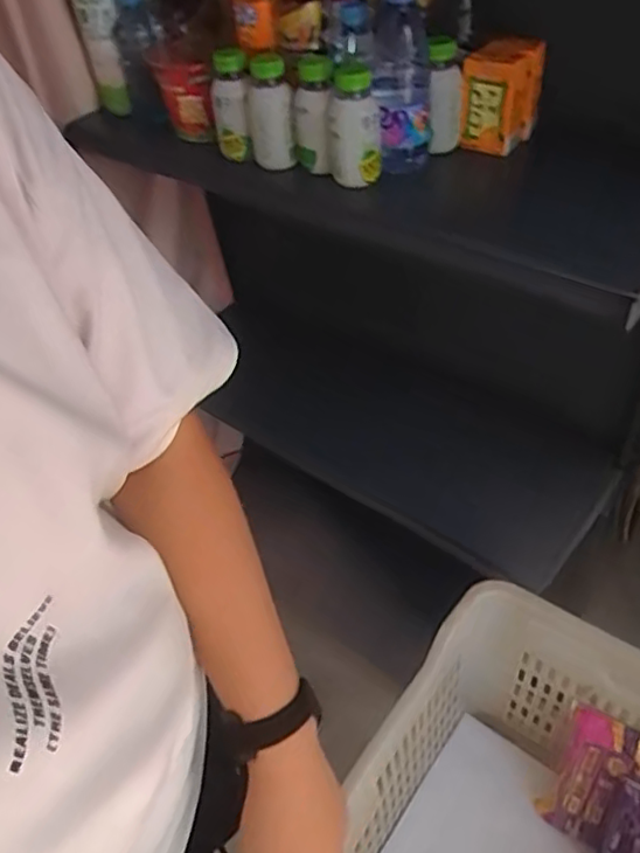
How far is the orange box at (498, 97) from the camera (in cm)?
84.8
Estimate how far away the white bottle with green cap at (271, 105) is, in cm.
84.5
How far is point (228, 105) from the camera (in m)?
0.842
